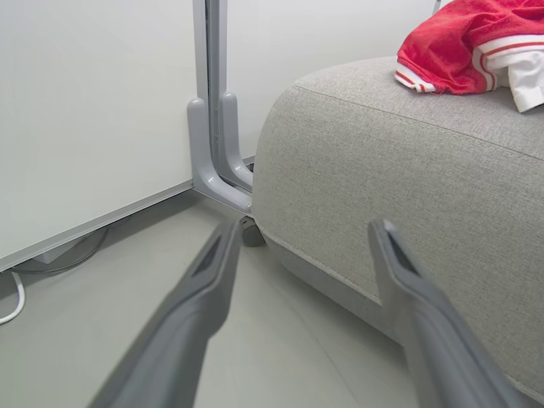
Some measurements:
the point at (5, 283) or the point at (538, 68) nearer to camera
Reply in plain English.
That's the point at (538, 68).
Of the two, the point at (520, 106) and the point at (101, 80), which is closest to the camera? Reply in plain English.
It looks like the point at (520, 106) is nearer.
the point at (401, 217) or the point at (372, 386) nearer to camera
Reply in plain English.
That's the point at (401, 217).
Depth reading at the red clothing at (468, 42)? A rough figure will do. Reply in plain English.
31 cm, roughly.
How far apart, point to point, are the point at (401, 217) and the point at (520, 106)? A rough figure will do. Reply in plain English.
Looks like 15 cm.
